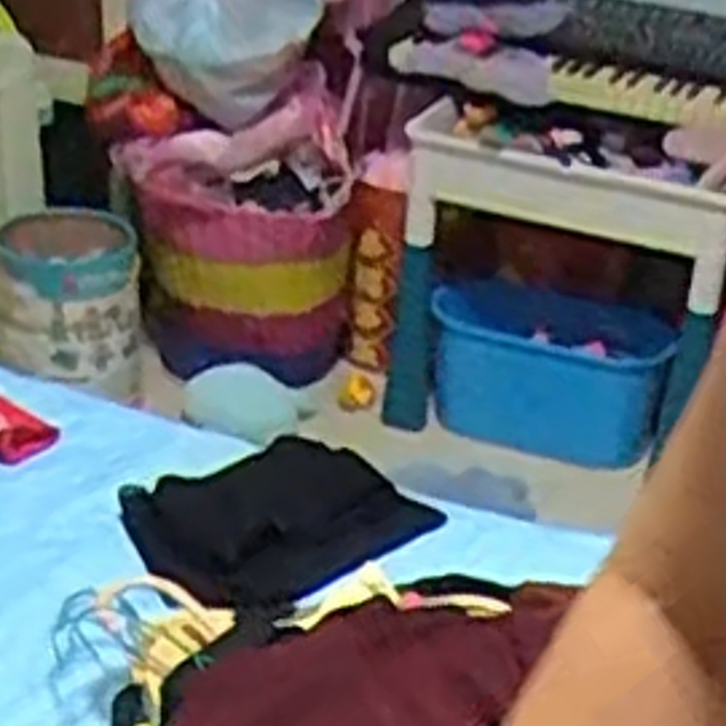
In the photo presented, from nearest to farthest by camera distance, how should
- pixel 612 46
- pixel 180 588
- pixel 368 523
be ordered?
1. pixel 180 588
2. pixel 368 523
3. pixel 612 46

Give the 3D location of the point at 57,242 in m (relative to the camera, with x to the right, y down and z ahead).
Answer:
(-0.487, -0.190, 2.508)

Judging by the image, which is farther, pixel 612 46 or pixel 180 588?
pixel 612 46

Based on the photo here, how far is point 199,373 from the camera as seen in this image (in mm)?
2520

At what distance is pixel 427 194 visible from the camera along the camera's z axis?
7.652 feet

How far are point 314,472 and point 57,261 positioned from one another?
1.272 m

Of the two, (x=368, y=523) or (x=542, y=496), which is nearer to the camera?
(x=368, y=523)

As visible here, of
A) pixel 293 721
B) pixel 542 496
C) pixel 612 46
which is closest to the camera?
pixel 293 721

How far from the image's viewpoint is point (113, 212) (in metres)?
2.595

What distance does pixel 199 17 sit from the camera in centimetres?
247.0

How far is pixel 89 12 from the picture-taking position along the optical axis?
110.79 inches

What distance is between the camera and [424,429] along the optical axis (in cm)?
248.2

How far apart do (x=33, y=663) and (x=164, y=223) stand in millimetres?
1533

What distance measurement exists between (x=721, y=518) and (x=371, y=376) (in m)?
2.312

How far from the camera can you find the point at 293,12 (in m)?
2.536

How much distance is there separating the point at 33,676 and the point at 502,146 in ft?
4.879

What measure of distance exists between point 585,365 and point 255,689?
158.4 cm

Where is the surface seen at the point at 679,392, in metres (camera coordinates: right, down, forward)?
(0.507, 0.047, 2.443)

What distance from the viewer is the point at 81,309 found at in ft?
7.861

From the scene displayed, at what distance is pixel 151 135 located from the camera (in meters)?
2.616

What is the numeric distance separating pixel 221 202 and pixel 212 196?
0.049ft

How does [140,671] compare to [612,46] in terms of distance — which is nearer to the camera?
[140,671]

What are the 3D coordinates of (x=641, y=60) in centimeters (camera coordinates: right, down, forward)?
(46.0, -49.7, 256.0)
